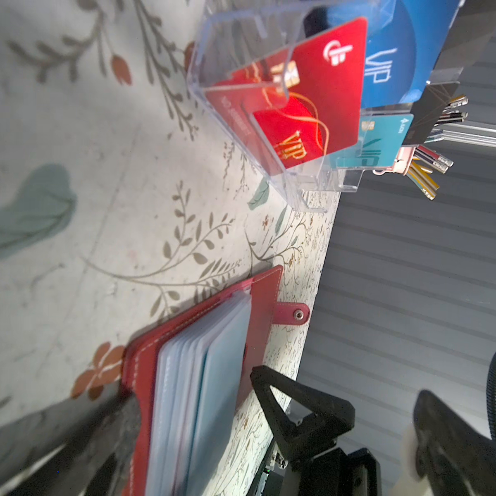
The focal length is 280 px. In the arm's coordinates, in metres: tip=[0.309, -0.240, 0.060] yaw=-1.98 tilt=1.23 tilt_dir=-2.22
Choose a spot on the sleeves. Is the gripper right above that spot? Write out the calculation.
Sleeves: at (195, 387)
Where the gripper would land: (182, 373)
Error right in the picture ≈ 0.001 m
Error up in the picture ≈ -0.009 m
Picture right, in the arm's axes = (cos(yaw), sin(yaw)) = (cos(-1.98), sin(-1.98)) = (-0.398, -0.917)
Picture up, in the arm's axes = (-sin(yaw), cos(yaw)) = (0.917, -0.398)
Move = error right × picture right + error up × picture up = 0.001 × (-0.398, -0.917) + (-0.009) × (0.917, -0.398) = (-0.009, 0.003) m
Goal = tip + move = (0.309, -0.240) + (-0.009, 0.003) = (0.300, -0.237) m
Distance to move = √((-0.009)² + 0.003²) = 0.009 m
Lined up (within 0.02 m)? 0.009 < 0.02, so yes
